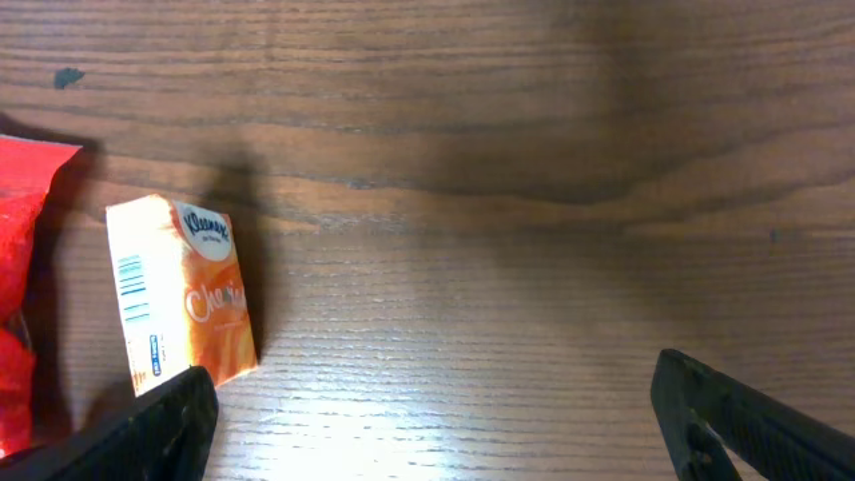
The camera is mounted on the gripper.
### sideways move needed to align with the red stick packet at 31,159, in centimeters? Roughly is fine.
Left: 18cm.

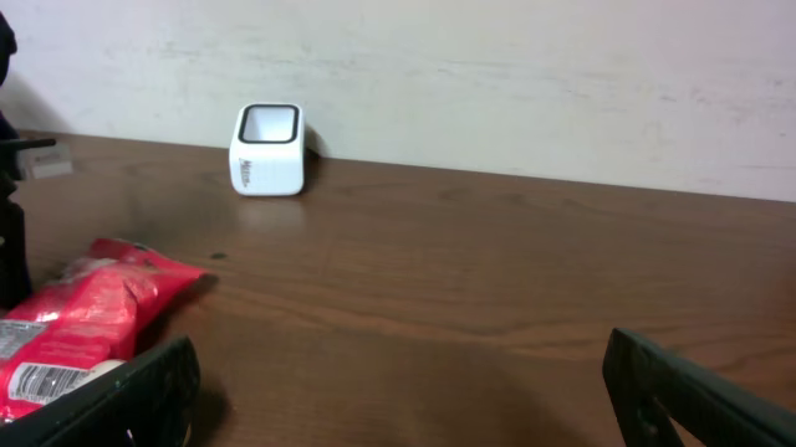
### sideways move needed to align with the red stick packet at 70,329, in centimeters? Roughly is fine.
Left: 21cm.

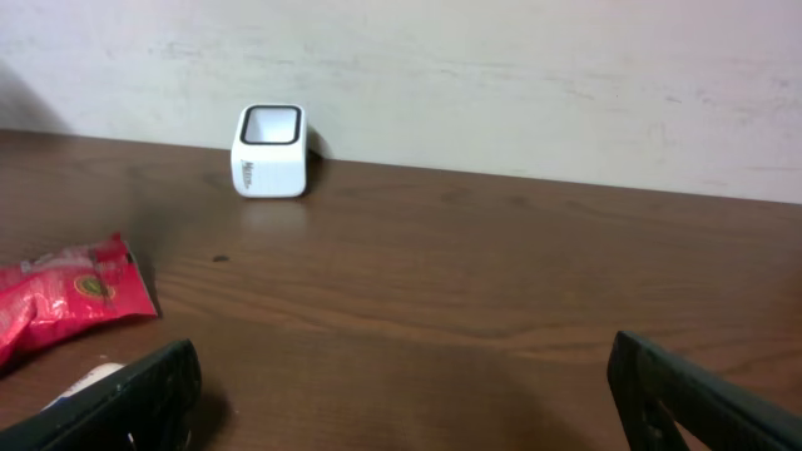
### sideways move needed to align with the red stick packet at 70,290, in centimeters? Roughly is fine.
Left: 24cm.

